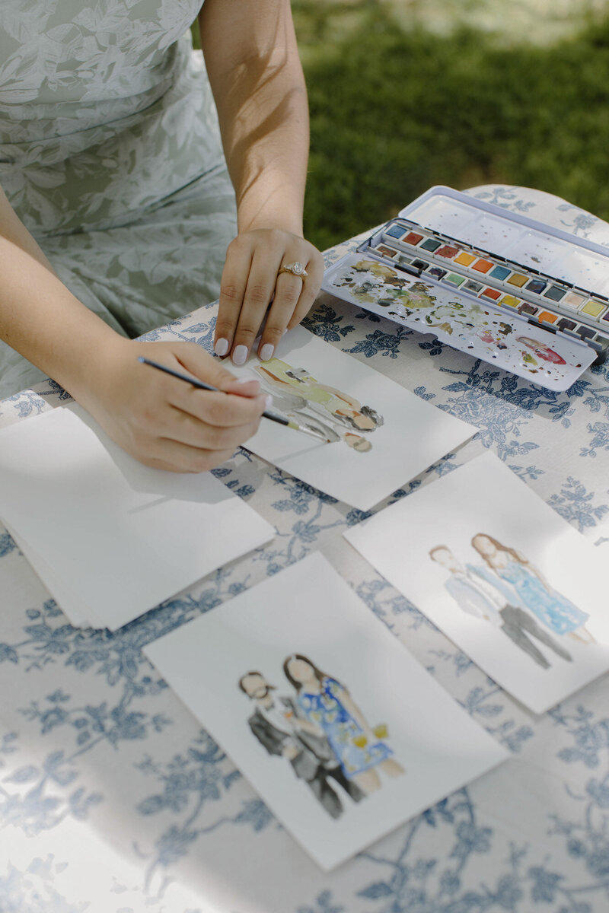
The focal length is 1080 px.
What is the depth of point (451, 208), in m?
0.89
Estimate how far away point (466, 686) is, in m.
0.60
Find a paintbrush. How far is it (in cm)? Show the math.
Pixel: (264, 414)
Opposite edges: (138, 359), (328, 439)
Span in pixels = √((328 - 138)² + (439 - 359)²) = 206 px
Real span ≈ 13.5 cm
Depth = focal length × real span / span in pixels = 1080 × 13.5 / 206 = 70.8 cm
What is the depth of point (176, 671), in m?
0.60
